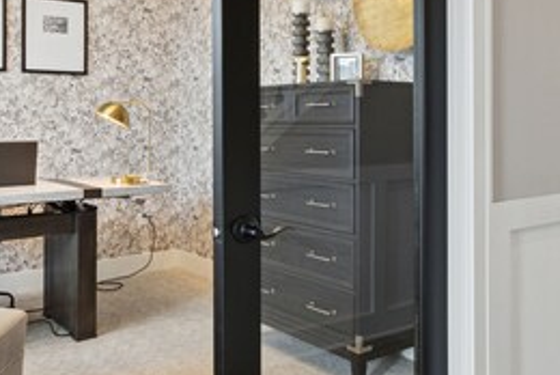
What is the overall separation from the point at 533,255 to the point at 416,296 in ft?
1.37

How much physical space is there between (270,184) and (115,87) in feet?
12.0

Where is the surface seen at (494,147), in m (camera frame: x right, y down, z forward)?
(0.65, -0.12, 1.93)

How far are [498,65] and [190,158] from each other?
3501mm

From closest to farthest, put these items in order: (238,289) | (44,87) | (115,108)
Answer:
(238,289) → (115,108) → (44,87)

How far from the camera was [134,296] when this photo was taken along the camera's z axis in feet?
15.0

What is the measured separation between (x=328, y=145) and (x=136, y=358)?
1865 mm

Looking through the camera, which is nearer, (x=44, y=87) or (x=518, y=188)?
(x=518, y=188)

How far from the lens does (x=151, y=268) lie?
206 inches

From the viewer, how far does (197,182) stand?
16.5ft

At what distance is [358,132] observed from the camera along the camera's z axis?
217 cm

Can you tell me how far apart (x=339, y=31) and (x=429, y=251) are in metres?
0.80

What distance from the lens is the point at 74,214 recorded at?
368 centimetres

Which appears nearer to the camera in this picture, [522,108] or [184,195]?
[522,108]

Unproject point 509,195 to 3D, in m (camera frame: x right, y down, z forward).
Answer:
(0.71, 0.02, 1.99)

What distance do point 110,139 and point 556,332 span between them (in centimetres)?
366

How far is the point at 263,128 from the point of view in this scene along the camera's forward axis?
1606 millimetres

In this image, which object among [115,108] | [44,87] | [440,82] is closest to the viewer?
[440,82]

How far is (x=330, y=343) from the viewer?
207cm

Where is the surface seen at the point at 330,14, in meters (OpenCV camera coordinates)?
(0.17, -0.58, 2.11)

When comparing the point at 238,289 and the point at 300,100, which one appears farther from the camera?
the point at 300,100

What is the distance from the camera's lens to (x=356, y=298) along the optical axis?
222 cm

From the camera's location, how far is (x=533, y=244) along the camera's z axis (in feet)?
6.82
